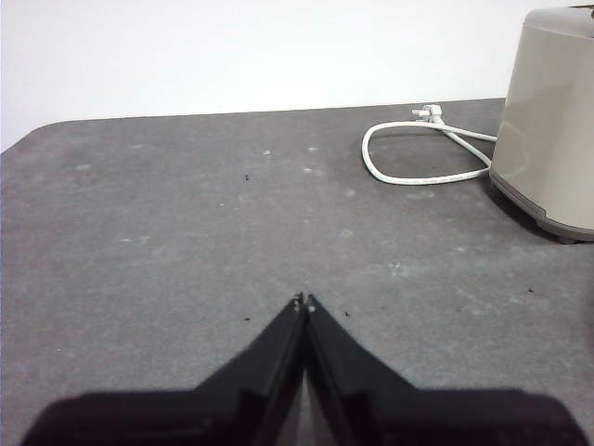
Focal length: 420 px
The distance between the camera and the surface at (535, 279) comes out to 34 centimeters.
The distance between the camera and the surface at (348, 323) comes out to 30 centimeters.
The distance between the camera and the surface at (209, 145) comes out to 62 centimeters.
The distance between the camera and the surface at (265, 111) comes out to 76 centimeters.
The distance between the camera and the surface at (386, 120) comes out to 70 centimeters.
